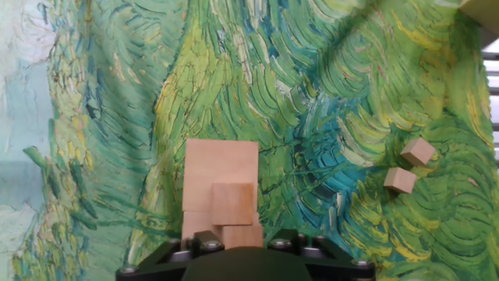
In order to be centred horizontally, the smaller block near 401,179 would have to be shifted to the left.
Carrying the smaller block near 401,179 to the small block near 232,208 means a horizontal move to the left in the frame.
